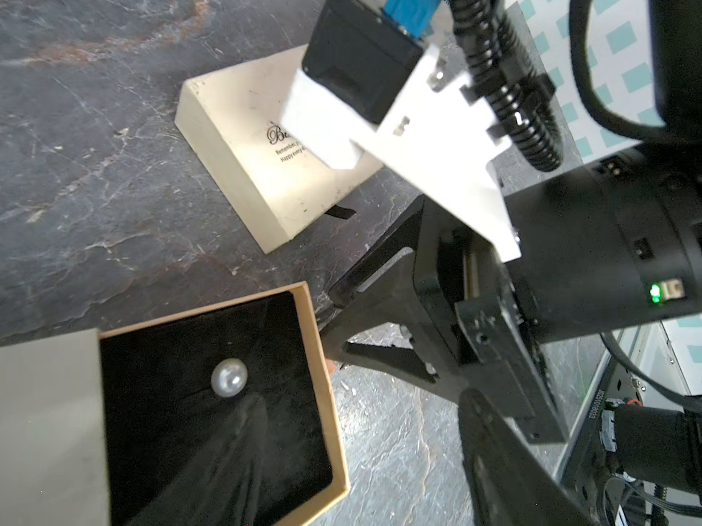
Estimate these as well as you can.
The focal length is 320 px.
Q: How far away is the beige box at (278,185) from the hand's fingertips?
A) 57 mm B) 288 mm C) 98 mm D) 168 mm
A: C
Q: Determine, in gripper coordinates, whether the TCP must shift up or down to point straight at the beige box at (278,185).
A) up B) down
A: A
